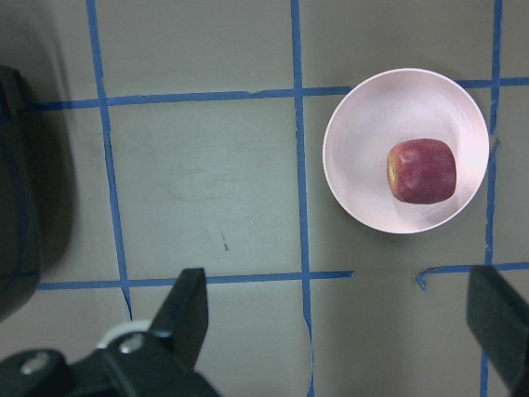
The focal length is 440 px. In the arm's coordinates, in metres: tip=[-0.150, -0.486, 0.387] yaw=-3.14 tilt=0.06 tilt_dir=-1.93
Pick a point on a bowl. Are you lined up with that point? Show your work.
Bowl: at (402, 104)
Going straight down, the gripper lands at: (315, 156)
Error right in the picture: about 0.105 m
Error up in the picture: about 0.063 m
Picture right, in the arm's axes = (cos(yaw), sin(yaw)) = (cos(-3.14), sin(-3.14)) = (-1.000, -0.002)
Picture up, in the arm's axes = (-sin(yaw), cos(yaw)) = (0.002, -1.000)
Move = error right * picture right + error up * picture up = 0.105 * (-1.000, -0.002) + 0.063 * (0.002, -1.000) = (-0.105, -0.063) m
Target = tip + move = (-0.150, -0.486) + (-0.105, -0.063) = (-0.255, -0.549) m
Length of the move = sqrt((-0.105)^2 + (-0.063)^2) = 0.122 m
Lined up (within 0.02 m)? 0.122 >= 0.02, so no
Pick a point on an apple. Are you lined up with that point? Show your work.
Apple: at (420, 165)
Going straight down, the gripper lands at: (315, 156)
Error right in the picture: about 0.111 m
Error up in the picture: about -0.001 m
Picture right, in the arm's axes = (cos(yaw), sin(yaw)) = (cos(-3.14), sin(-3.14)) = (-1.000, -0.002)
Picture up, in the arm's axes = (-sin(yaw), cos(yaw)) = (0.002, -1.000)
Move = error right * picture right + error up * picture up = 0.111 * (-1.000, -0.002) + (-0.001) * (0.002, -1.000) = (-0.111, 0.001) m
Target = tip + move = (-0.150, -0.486) + (-0.111, 0.001) = (-0.261, -0.485) m
Length of the move = sqrt((-0.111)^2 + 0.001^2) = 0.111 m
Lined up (within 0.02 m)? 0.111 >= 0.02, so no
